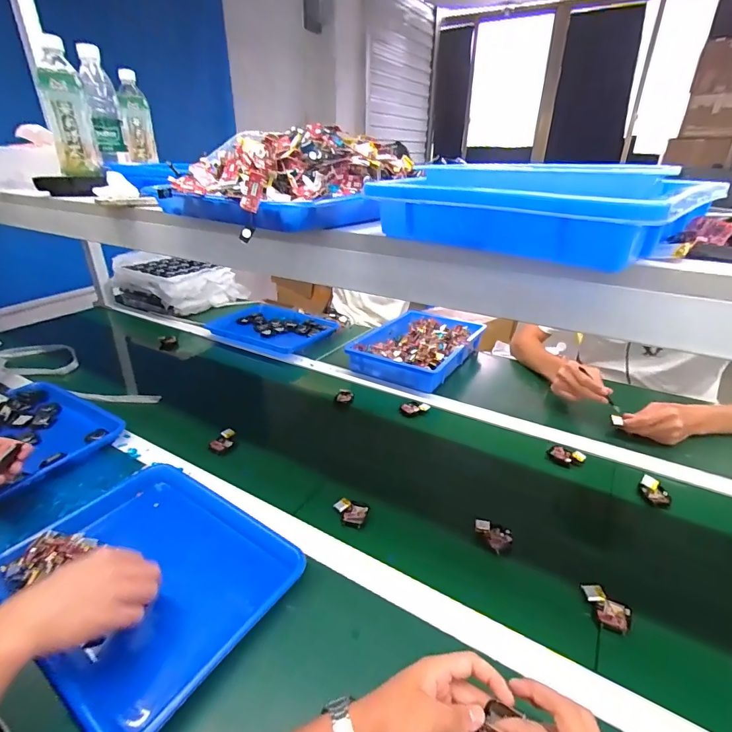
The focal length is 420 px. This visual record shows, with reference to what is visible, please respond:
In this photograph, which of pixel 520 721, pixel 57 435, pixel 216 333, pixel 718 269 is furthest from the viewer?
pixel 216 333

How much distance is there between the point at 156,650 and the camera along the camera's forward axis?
0.513 metres

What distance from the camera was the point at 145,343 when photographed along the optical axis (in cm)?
147.3

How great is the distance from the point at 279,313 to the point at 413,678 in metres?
1.026

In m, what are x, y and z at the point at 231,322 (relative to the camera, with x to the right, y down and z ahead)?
(-0.389, -0.127, 1.216)

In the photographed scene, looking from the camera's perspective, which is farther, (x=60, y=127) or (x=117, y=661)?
(x=60, y=127)

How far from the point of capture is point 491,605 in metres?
0.536

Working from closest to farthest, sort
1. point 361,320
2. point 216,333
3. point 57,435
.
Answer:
point 57,435 → point 216,333 → point 361,320

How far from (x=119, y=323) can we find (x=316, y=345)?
29.28 inches

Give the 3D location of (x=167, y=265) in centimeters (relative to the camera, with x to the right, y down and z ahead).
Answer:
(-65.6, -33.1, 138.9)

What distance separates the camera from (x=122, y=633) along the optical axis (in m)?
0.504

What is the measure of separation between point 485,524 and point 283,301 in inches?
78.32

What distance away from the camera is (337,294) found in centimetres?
146.7

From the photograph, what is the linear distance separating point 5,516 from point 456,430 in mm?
745

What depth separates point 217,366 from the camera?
0.971m

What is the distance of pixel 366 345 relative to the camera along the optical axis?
101.4 centimetres

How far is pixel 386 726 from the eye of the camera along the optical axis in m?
0.340

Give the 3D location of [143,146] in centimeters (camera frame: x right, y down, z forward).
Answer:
(-47.5, -46.9, 89.8)

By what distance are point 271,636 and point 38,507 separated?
42.7 cm

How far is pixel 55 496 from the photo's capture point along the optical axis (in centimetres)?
65.8

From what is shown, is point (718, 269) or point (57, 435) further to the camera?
point (57, 435)

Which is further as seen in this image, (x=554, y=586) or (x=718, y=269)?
(x=554, y=586)

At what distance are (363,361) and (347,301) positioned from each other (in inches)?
21.42
